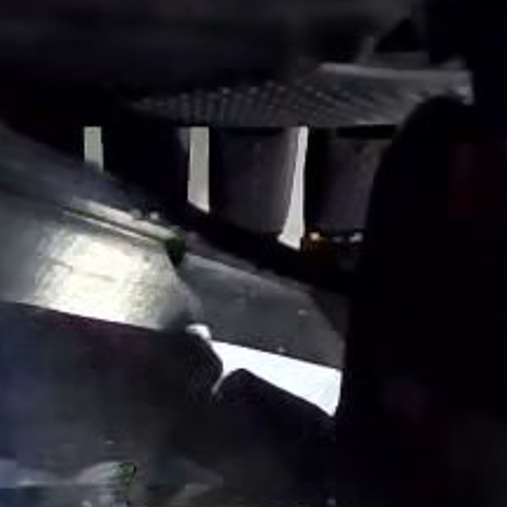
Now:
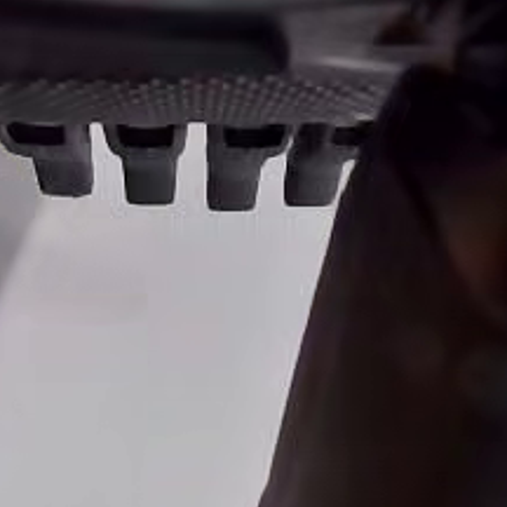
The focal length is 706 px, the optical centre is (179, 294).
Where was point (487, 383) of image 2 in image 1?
on the gripper
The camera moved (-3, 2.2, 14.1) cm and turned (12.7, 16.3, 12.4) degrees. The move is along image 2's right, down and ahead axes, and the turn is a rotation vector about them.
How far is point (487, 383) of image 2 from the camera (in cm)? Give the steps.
Match in image 1: it moves with the camera, so can't triangulate
Estimated depth ~ 4.8 cm
